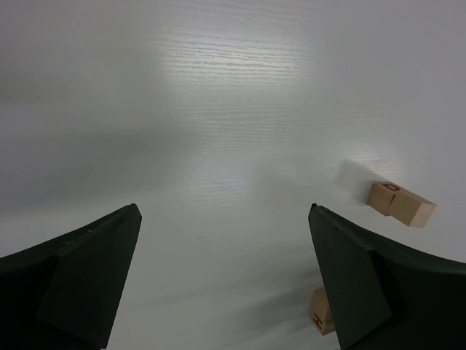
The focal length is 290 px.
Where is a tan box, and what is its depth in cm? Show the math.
Pixel: (319, 310)
Edges: (314, 291), (326, 333)
Size in pixels = √((326 − 314)² + (333 − 291)²) = 44 px
Actual size ≈ 6.1 cm
Distance from the camera = focal length × actual size / size in pixels = 290 × 6.1 / 44 = 40.2 cm
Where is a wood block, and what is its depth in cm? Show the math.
Pixel: (408, 208)
Edges: (403, 222), (418, 196)
Size in pixels = √((418 − 403)² + (222 − 196)²) = 30 px
Actual size ≈ 3.3 cm
Distance from the camera = focal length × actual size / size in pixels = 290 × 3.3 / 30 = 31.9 cm
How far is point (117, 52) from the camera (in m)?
0.190
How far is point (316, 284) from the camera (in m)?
0.384
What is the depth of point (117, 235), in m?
0.121
